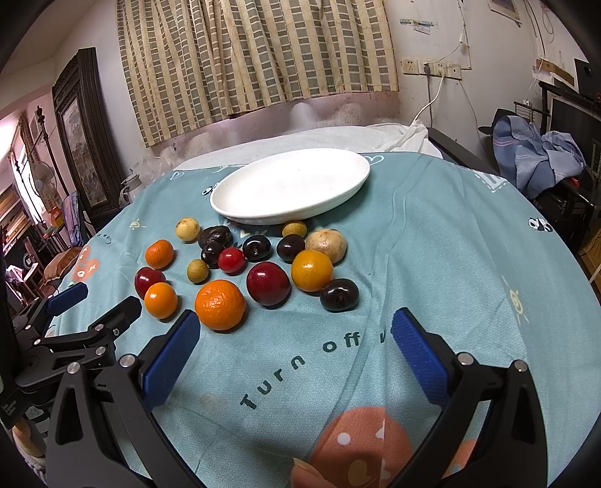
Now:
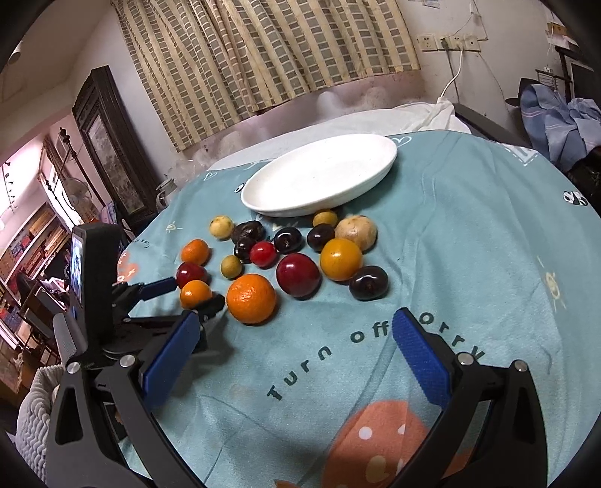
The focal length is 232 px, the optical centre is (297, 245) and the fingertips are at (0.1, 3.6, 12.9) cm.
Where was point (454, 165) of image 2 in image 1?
[425, 187]
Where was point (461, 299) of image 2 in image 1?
[429, 312]
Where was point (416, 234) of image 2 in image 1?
[385, 250]
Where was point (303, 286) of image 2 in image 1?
[273, 295]
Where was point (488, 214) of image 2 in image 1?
[456, 235]
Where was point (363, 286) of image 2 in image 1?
[334, 297]
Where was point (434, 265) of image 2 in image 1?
[404, 280]
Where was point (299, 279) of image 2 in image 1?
[269, 287]
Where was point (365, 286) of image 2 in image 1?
[336, 298]
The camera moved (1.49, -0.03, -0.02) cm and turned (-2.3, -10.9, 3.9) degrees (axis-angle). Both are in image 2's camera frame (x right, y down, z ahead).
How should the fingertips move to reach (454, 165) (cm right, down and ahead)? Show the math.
In image 1: (425, 187)
Lens distortion: too large to triangulate
Depth by eye ~ 22.4 cm
Right of the camera ~ 19.2 cm
Down from the camera ~ -9.8 cm
From the fingertips = (right, down, depth) - fingertips = (19.2, -9.8, 22.4) - (0.1, 3.6, 12.9) = (19.1, -13.4, 9.5) cm
Would the fingertips close on that exact spot? no
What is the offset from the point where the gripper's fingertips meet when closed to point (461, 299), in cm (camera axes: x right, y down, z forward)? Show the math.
In image 1: (429, 312)
Lens distortion: too large to triangulate
Depth by eye ~ 12.6 cm
Right of the camera ~ 11.2 cm
Down from the camera ~ 3.7 cm
From the fingertips = (right, down, depth) - fingertips = (11.2, 3.7, 12.6) - (0.1, 3.6, 12.9) = (11.1, 0.1, -0.3) cm
Would the fingertips close on that exact spot? no
